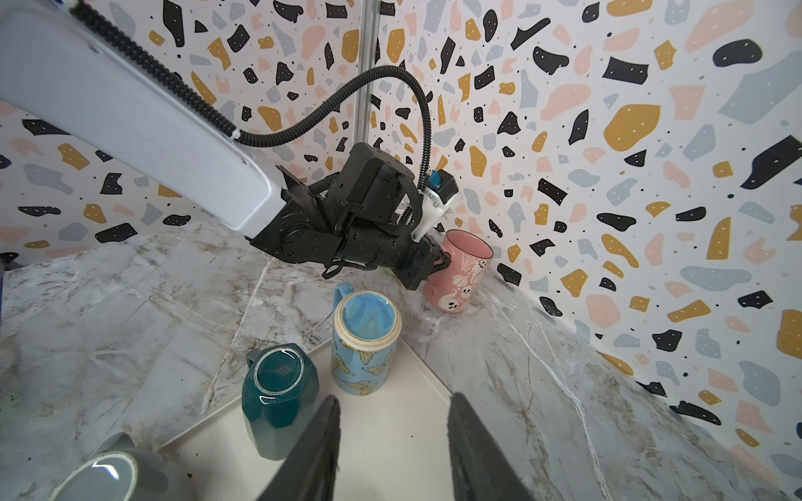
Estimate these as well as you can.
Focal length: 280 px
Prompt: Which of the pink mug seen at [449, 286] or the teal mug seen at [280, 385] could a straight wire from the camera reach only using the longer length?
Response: the pink mug

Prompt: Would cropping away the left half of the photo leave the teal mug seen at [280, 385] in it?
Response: no

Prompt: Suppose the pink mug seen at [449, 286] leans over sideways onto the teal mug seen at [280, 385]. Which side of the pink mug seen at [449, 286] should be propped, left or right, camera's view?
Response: left

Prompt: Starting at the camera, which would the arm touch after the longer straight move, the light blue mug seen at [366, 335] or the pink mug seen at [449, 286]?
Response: the pink mug

